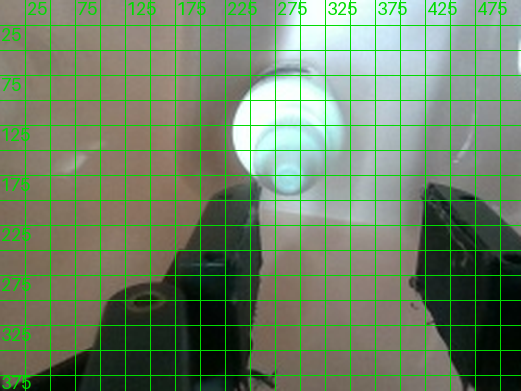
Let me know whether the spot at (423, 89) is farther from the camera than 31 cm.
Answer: No.
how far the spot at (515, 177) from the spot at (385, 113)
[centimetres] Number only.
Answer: 5.5
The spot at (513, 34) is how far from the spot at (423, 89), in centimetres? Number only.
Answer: 3.4
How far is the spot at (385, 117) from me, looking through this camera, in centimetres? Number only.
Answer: 16.8
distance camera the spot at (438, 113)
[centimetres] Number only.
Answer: 16.6
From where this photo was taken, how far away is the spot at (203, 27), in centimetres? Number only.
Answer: 16.2
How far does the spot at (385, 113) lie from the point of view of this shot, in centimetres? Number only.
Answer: 16.8
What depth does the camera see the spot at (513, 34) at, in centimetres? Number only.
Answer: 15.3
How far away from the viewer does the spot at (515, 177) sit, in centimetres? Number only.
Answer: 17.2
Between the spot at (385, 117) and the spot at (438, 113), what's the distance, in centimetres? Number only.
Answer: 1.9
